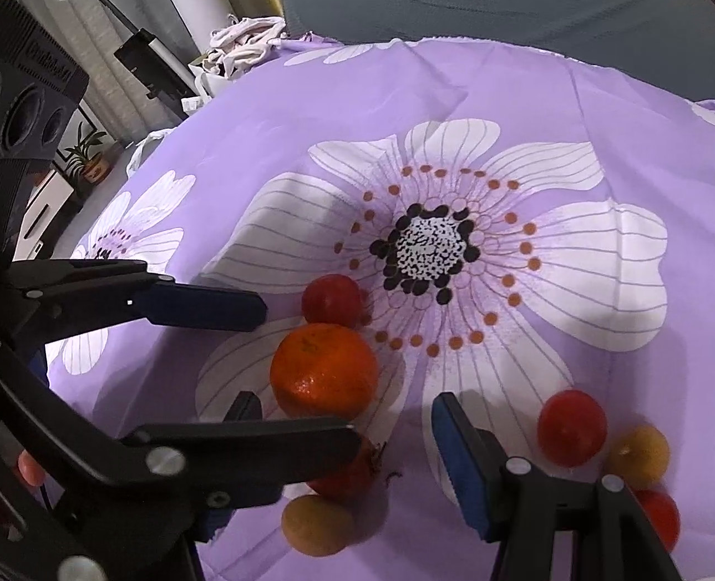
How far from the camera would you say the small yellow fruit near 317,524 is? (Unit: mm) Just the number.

96

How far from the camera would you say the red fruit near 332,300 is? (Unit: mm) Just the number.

149

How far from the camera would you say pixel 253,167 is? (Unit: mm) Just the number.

253

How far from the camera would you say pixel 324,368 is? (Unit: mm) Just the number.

116

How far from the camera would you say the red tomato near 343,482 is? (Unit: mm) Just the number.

103

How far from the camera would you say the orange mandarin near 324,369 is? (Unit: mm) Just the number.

116

